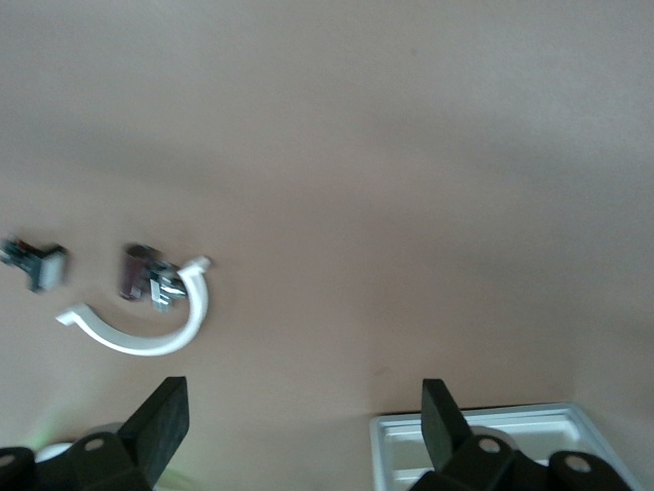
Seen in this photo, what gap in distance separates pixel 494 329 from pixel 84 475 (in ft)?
1.594

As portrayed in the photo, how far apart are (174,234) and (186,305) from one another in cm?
9.2

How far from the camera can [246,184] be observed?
16.54 inches

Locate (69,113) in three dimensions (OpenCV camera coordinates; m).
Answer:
(-0.254, -0.130, 0.392)

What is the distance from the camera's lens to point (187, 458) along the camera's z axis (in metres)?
0.600

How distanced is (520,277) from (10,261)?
1.909ft

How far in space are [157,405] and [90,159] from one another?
1.214ft

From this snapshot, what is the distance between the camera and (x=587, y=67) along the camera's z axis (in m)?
0.369

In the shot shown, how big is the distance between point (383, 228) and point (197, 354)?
0.292m

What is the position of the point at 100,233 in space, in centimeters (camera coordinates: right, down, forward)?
(-25.5, -1.3, 44.6)

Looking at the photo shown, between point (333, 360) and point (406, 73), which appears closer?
point (406, 73)

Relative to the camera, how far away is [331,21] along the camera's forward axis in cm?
35.6

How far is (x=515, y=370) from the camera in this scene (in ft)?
1.713

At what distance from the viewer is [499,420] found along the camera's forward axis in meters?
0.534

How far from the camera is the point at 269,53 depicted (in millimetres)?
368

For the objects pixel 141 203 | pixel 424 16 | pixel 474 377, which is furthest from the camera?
pixel 474 377

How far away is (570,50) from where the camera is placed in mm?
364

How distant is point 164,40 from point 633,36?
426mm

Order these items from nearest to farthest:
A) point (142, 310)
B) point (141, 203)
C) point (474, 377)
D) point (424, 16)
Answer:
1. point (424, 16)
2. point (141, 203)
3. point (142, 310)
4. point (474, 377)

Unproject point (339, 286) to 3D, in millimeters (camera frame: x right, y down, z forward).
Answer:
(15, 48, 470)

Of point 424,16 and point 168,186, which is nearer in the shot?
point 424,16

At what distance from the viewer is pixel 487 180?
1.362 ft

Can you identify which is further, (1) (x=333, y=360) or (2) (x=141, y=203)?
(1) (x=333, y=360)
